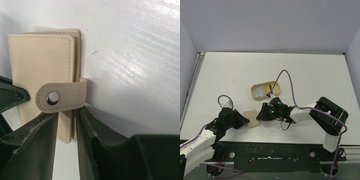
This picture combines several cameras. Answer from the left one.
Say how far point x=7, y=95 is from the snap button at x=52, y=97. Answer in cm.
about 7.9 centimetres
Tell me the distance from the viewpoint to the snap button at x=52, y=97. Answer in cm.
about 11.1 centimetres
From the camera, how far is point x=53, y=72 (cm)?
about 14.3 centimetres
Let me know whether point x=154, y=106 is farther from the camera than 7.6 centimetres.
yes
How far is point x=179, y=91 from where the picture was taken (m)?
about 0.103 metres
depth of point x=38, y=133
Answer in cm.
about 8.0 centimetres
